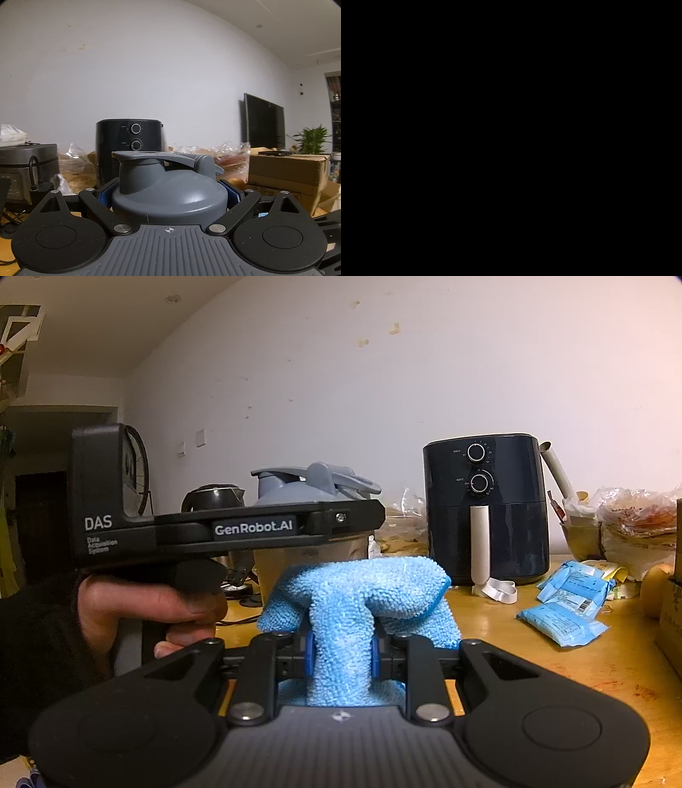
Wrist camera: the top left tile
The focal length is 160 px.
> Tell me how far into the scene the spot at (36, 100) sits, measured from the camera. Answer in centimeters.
Depth: 69.3 centimeters.
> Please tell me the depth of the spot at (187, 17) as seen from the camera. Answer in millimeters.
About 1214 millimeters from the camera.
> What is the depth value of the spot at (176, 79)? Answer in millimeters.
Around 1139 millimeters.
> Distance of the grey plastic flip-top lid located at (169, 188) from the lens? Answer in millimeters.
Approximately 91 millimeters.
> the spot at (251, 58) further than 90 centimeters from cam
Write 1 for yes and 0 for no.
1
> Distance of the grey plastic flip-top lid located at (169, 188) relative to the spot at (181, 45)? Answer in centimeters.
I'd say 134.0 centimeters.
